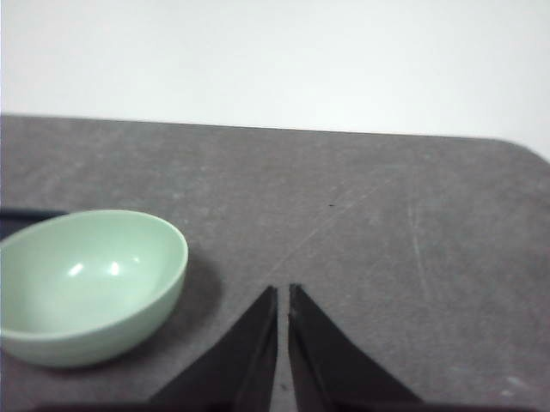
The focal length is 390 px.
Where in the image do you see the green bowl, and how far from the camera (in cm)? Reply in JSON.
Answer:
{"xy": [86, 287], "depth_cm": 32.9}

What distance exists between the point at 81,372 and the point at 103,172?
319mm

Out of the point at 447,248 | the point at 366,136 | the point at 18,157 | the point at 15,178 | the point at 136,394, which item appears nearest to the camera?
the point at 136,394

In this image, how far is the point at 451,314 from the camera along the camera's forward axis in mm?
318

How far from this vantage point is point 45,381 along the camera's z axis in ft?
0.810

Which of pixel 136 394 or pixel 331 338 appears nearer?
pixel 331 338

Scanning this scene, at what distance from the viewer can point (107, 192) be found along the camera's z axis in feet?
1.541

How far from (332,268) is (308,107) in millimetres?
408

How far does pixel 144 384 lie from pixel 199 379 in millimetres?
207

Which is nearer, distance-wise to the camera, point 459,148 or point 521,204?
point 521,204

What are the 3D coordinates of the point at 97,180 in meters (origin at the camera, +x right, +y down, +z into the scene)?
(-0.235, -0.031, 0.496)

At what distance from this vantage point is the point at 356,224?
0.434 meters

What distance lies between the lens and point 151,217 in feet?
1.051

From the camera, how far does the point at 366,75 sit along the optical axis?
0.668 metres

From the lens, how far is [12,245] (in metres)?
0.286

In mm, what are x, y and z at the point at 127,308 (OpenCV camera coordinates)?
(-123, 82, 309)

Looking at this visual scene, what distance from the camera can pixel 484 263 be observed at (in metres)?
0.381

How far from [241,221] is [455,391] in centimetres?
25.6
